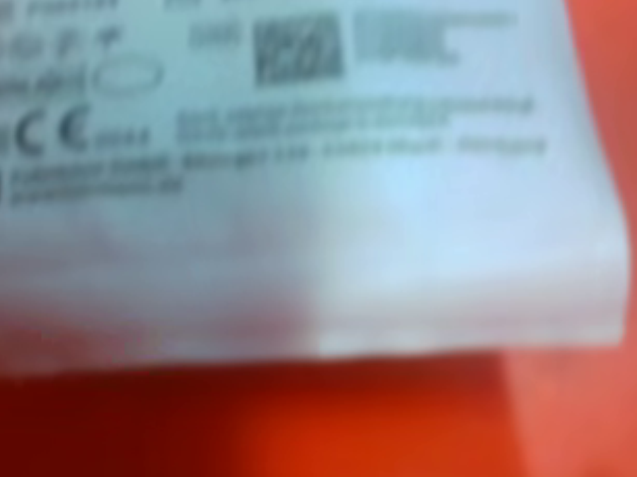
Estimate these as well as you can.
Which object has the greater depth, the spot at (478, 303) or the spot at (279, 401)? Answer in a sentence. The spot at (279, 401) is deeper.
the spot at (162, 135) further than 0.2 metres from cam
(yes/no) no
From the spot at (478, 303), how far is the spot at (142, 285) in meters? Tell me briefly. Just about 0.029 metres.
the depth at the spot at (546, 372) in meters? Tell me briefly. Somewhere near 0.135 metres.
Find the depth of the spot at (162, 260). (Unit: meters) Tell me briefly. Close to 0.110 metres.
